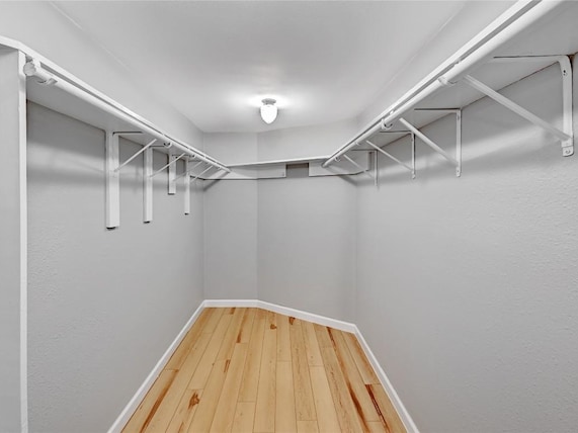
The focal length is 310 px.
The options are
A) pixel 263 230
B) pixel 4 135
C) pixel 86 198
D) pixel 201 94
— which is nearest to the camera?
pixel 4 135

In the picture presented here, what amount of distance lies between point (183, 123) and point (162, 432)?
238 cm

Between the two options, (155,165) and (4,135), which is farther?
(155,165)

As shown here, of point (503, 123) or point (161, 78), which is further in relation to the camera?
point (161, 78)

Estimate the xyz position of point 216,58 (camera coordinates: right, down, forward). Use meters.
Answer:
(-0.40, -0.87, 1.69)

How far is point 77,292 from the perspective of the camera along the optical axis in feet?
4.42

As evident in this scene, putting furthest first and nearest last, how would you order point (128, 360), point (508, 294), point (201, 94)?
point (201, 94), point (128, 360), point (508, 294)

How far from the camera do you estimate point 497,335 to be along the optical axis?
111 centimetres

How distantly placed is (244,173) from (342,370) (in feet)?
7.59

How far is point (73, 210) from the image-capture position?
1.33m

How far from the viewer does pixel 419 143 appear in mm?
1762

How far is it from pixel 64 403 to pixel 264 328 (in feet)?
6.69

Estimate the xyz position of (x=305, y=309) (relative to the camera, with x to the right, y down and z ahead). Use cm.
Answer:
(17, 101, 339)

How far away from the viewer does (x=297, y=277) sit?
343 cm

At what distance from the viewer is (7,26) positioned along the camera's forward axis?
98cm

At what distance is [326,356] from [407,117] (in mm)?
1987

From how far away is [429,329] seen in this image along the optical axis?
158 centimetres

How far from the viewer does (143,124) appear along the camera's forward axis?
1.36 m

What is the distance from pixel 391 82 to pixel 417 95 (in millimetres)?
1181

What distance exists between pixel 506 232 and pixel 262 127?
2.73m

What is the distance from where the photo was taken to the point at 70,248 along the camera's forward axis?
1304 millimetres

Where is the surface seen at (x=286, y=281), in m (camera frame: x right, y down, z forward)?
(-0.03, 0.74, 3.51)

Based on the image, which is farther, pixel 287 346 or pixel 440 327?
pixel 287 346
